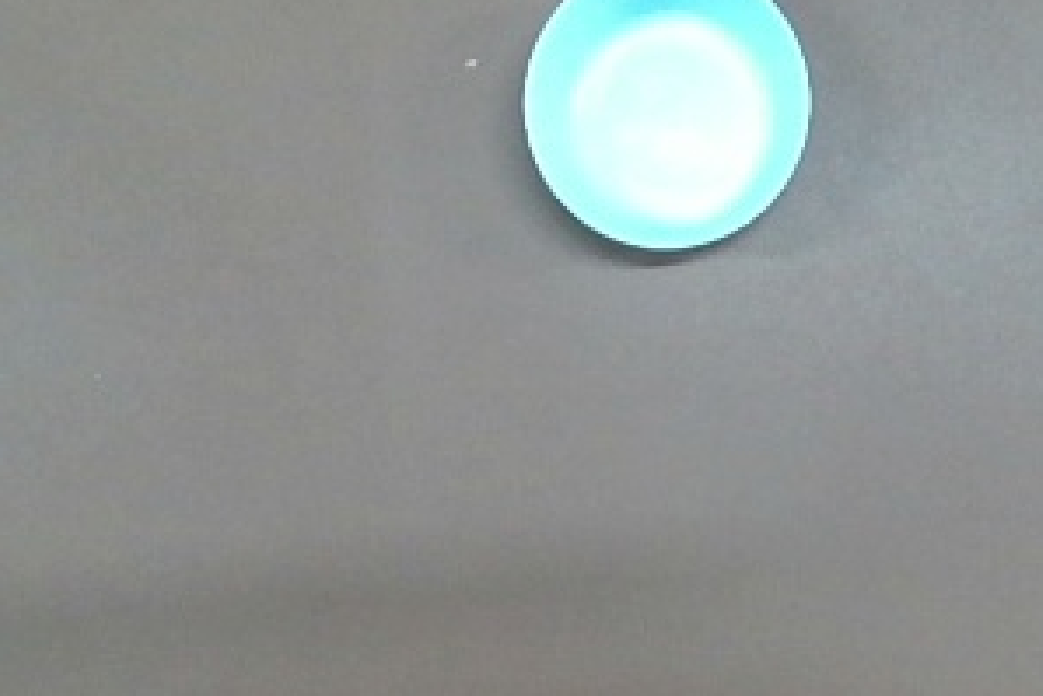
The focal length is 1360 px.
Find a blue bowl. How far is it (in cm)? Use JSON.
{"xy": [666, 99], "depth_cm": 60.6}
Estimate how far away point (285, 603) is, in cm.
63.8
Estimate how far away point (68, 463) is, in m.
0.632
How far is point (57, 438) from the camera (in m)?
0.630
